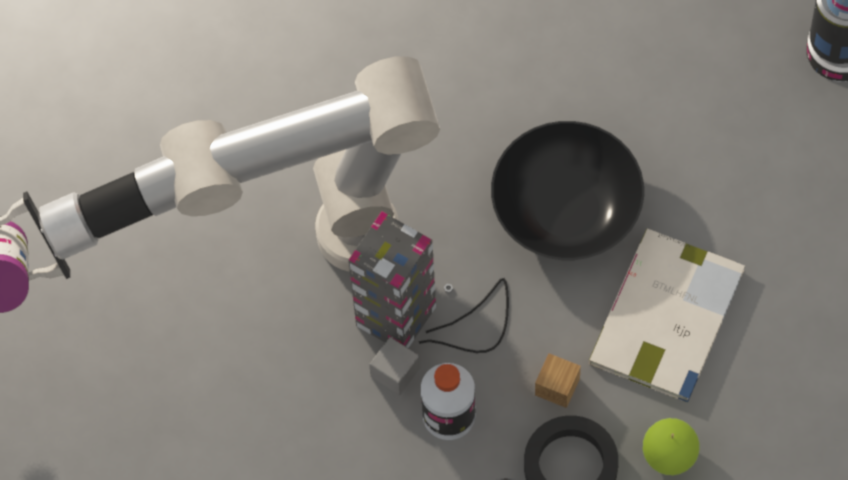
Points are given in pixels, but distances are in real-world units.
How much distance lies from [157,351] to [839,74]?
0.902 m

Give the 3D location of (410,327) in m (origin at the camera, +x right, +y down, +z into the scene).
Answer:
(-0.016, 0.104, 3.789)

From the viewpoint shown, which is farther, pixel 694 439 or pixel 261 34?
pixel 261 34

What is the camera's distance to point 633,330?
12.529 ft

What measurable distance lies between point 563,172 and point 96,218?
61.2cm

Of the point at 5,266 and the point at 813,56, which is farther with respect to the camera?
the point at 813,56

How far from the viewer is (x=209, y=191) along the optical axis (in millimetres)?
3617

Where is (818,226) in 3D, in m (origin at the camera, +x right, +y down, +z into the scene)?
(0.479, -0.016, 3.884)

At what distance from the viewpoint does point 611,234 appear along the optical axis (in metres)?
3.863

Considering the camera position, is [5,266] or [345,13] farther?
[345,13]

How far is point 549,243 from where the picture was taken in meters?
3.874

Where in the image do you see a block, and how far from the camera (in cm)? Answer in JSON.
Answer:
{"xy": [394, 366], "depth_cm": 377.8}

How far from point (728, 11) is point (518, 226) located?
0.402m

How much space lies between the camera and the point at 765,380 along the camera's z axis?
3805 mm

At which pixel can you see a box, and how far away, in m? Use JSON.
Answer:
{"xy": [393, 281], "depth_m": 3.649}

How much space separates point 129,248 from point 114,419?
0.728ft

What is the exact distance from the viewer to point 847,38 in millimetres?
3866

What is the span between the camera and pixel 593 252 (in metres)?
3.837

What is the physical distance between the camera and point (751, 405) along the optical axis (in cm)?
379.3
